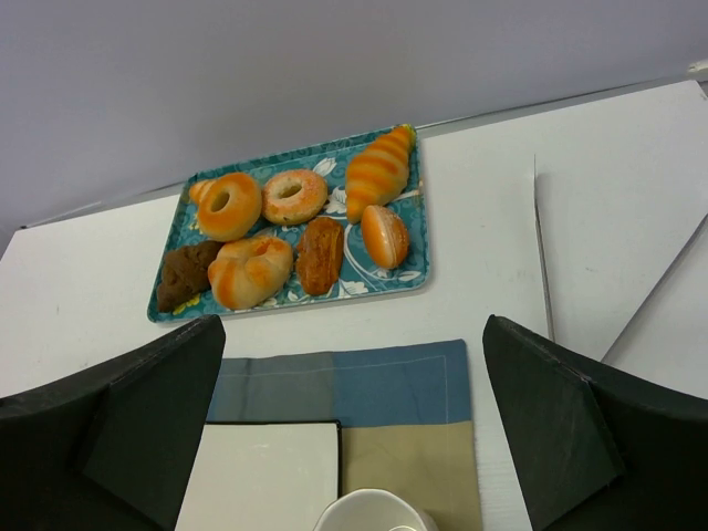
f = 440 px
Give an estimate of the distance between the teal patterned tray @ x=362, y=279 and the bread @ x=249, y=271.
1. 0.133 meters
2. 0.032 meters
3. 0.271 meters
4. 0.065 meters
1. 0.133 meters
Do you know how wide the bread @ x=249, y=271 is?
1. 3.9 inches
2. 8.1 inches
1. 3.9 inches
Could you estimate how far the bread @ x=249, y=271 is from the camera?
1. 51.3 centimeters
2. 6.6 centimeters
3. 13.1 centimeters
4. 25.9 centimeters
1. 51.3 centimeters
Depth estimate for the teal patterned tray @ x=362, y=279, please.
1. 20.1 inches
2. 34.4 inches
1. 20.1 inches
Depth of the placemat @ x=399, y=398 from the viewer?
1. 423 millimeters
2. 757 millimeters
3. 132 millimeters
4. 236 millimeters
1. 423 millimeters
